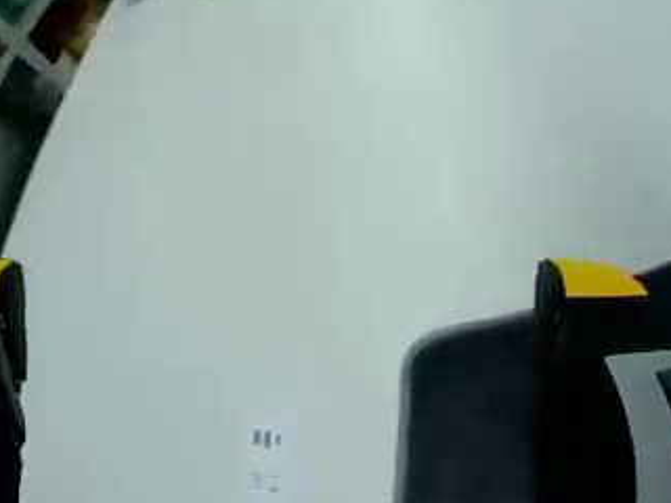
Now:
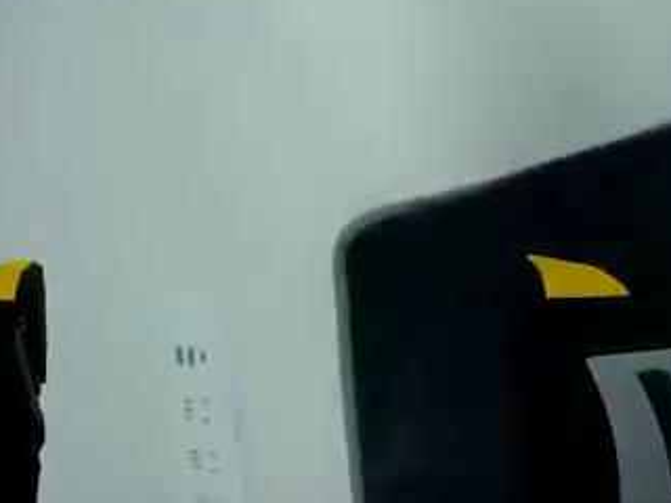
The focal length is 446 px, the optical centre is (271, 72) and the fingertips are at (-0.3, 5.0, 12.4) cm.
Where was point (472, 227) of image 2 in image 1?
[519, 346]
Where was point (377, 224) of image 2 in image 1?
[443, 342]
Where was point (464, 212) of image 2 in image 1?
[517, 336]
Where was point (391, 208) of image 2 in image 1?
[454, 330]
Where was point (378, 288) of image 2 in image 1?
[439, 397]
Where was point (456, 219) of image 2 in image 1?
[509, 342]
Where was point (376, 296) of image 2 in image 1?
[434, 399]
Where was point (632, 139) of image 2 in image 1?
[660, 269]
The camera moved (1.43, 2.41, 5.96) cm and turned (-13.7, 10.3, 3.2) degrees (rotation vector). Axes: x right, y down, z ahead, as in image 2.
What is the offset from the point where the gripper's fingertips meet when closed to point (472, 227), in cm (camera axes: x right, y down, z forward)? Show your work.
Match in image 1: (519, 346)
Lens distortion: too large to triangulate
Depth ≈ 21.2 cm
Right of the camera ≈ 10.8 cm
Down from the camera ≈ 8.3 cm
Offset = (right, down, depth) − fingertips = (10.8, 8.3, 21.2) − (-0.3, 5.0, 12.4) = (11.1, 3.3, 8.8) cm
Between the fingers? no
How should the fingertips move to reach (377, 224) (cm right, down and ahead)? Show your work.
Match in image 1: (443, 342)
Lens distortion: too large to triangulate
Depth ≈ 23.2 cm
Right of the camera ≈ 5.9 cm
Down from the camera ≈ 8.4 cm
Offset = (right, down, depth) − fingertips = (5.9, 8.4, 23.2) − (-0.3, 5.0, 12.4) = (6.2, 3.4, 10.8) cm
Between the fingers? no
